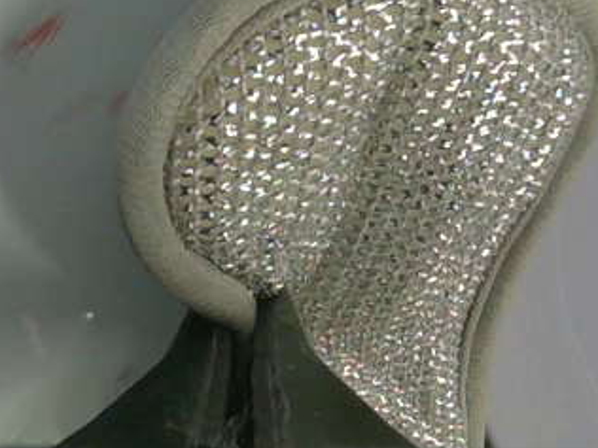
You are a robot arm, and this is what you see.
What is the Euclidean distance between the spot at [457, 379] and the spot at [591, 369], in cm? They're about 28.6 cm apart.
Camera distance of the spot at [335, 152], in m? Its depth is about 0.132 m.
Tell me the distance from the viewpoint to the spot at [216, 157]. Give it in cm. Approximately 12.3 cm.
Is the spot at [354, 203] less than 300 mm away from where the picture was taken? yes
